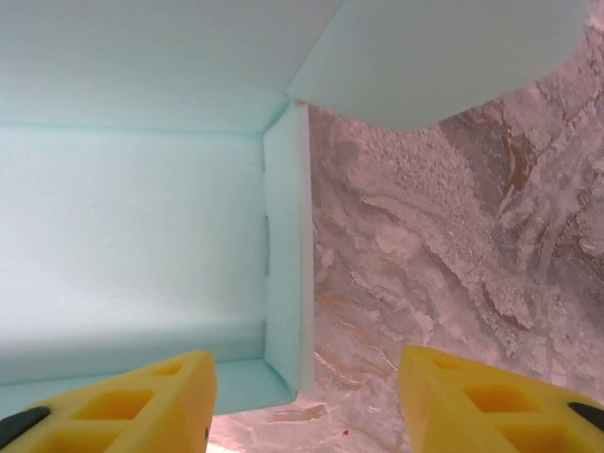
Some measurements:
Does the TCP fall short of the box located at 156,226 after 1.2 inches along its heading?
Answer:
yes
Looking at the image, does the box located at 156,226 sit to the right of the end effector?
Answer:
no
